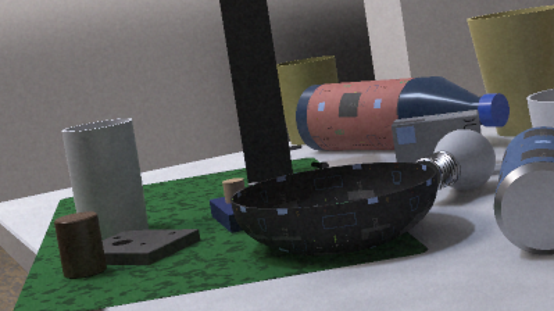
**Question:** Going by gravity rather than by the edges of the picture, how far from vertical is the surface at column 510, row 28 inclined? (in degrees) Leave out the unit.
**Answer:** 7

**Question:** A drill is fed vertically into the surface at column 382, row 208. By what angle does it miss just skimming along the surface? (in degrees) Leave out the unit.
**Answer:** 8

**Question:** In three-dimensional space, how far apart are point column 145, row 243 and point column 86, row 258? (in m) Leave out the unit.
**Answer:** 0.055

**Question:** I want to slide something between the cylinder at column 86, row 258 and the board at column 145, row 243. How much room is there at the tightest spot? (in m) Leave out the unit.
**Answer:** 0.004

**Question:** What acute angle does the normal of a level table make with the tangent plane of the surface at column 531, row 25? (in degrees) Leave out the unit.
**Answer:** 7

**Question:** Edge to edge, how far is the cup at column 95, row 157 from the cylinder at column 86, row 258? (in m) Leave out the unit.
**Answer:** 0.071

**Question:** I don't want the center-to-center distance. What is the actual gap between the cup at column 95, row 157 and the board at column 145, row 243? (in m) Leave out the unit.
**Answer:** 0.005

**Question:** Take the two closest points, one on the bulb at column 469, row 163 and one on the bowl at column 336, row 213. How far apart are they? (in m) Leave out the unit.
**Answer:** 0.022

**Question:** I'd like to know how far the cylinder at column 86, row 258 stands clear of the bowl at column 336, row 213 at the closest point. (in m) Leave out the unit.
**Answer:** 0.092

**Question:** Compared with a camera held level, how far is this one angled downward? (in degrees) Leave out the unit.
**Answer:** 8

